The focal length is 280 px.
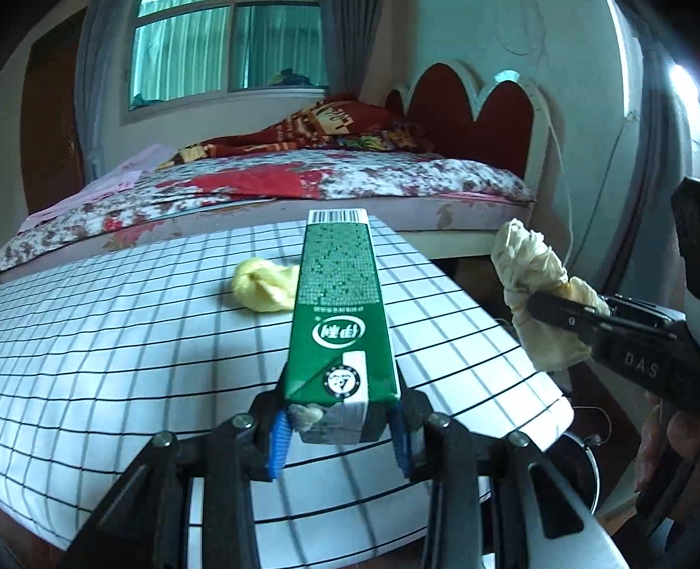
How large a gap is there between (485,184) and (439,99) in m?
0.803

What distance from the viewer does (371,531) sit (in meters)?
0.114

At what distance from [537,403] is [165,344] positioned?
1.215 feet

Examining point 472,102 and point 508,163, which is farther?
point 472,102

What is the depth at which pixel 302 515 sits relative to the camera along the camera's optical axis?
0.398 feet

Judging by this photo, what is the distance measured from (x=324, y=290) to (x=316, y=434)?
0.200 ft

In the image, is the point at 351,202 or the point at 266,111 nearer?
the point at 351,202

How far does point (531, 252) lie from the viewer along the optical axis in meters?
0.150

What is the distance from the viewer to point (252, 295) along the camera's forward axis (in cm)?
27.4

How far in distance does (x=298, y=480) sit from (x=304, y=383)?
11.0 cm

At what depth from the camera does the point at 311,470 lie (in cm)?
15.0

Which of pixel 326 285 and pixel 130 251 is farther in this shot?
pixel 130 251

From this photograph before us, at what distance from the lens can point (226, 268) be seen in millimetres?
373

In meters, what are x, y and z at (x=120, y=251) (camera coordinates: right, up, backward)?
(-0.478, 0.078, -0.424)

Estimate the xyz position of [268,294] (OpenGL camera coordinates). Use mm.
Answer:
(-81, -10, -268)

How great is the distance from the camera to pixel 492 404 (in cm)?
19.3

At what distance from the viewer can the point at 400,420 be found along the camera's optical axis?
0.080m

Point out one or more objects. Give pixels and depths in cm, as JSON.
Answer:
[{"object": "yellow crumpled wad", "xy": [262, 285], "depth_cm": 26.7}]
